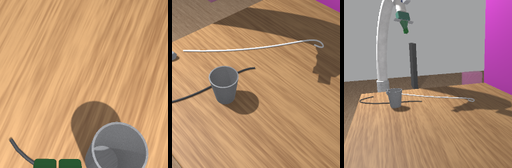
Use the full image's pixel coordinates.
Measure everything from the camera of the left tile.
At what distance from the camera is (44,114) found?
52.5cm

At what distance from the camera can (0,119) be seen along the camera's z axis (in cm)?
50.6

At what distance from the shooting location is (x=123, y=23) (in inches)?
24.42

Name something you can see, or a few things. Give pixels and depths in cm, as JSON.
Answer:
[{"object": "cup", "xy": [116, 153], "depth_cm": 51.8}]

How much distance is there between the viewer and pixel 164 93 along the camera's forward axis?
585mm

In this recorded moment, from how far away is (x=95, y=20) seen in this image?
610 millimetres

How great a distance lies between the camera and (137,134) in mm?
458
